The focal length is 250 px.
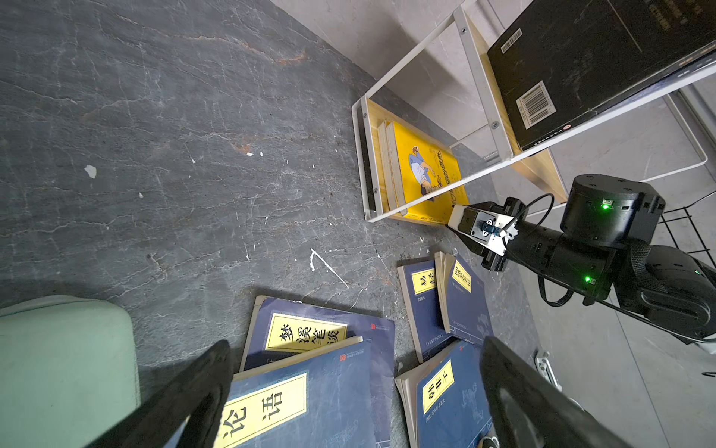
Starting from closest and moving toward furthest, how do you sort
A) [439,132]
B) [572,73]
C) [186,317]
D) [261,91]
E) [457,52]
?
[186,317]
[572,73]
[261,91]
[457,52]
[439,132]

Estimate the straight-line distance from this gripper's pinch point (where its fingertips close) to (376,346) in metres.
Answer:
0.233

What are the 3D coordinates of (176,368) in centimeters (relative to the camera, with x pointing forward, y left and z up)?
(19.2, 14.0, -11.2)

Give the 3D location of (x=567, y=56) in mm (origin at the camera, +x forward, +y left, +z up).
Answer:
(246, -207, 143)

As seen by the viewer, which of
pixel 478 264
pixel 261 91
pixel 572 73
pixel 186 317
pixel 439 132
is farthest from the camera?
pixel 439 132

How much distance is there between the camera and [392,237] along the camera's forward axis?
0.415 meters

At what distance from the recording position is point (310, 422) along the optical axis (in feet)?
0.733

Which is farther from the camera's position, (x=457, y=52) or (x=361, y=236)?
(x=457, y=52)

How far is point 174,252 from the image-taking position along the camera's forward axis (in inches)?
8.42

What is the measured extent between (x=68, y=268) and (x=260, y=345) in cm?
14.5

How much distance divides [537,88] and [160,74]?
1.279ft

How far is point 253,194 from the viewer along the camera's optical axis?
27.6 centimetres

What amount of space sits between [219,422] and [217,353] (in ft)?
0.074

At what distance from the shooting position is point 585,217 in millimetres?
274

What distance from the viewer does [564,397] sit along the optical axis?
0.065 meters

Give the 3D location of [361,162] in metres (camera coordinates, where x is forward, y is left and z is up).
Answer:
(0.417, -0.006, 0.077)

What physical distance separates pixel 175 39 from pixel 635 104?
43.1cm

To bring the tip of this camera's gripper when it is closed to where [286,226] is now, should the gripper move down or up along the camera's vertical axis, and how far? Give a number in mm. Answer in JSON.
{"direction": "up", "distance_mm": 36}

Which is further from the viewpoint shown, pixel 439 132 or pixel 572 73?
pixel 439 132

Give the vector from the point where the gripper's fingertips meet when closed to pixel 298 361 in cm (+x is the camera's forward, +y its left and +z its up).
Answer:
(13.0, 5.2, -7.4)

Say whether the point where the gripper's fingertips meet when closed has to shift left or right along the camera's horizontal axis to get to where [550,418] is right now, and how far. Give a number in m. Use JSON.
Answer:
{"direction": "right", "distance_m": 0.049}

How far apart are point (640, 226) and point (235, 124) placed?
1.458ft

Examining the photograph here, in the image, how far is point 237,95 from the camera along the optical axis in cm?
30.2

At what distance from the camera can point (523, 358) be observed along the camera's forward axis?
2.005ft

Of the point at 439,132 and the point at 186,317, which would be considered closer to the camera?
the point at 186,317

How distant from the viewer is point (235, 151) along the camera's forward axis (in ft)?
0.913

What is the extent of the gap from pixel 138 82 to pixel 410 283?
393 mm
